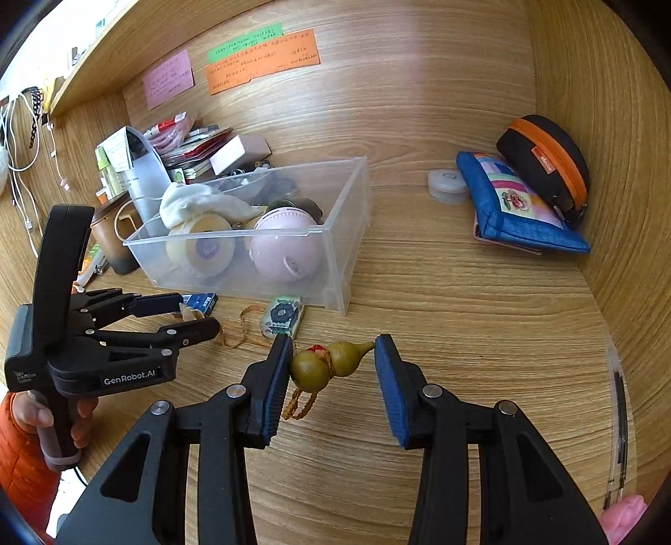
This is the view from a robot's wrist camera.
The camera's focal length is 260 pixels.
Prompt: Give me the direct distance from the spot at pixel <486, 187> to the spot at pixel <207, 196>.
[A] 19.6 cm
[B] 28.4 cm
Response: [B] 28.4 cm

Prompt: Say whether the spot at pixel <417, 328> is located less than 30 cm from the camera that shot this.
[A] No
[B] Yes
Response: [B] Yes

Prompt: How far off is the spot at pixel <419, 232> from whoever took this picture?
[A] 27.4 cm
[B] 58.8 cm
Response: [A] 27.4 cm

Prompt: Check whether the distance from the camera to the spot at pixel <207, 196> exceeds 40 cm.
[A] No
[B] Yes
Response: [A] No

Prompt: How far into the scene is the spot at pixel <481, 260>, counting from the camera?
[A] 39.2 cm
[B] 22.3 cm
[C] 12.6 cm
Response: [B] 22.3 cm

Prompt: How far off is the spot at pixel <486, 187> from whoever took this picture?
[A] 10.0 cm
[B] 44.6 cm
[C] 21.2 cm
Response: [C] 21.2 cm

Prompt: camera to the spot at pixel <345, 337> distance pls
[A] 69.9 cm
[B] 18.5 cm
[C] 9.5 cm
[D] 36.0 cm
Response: [B] 18.5 cm

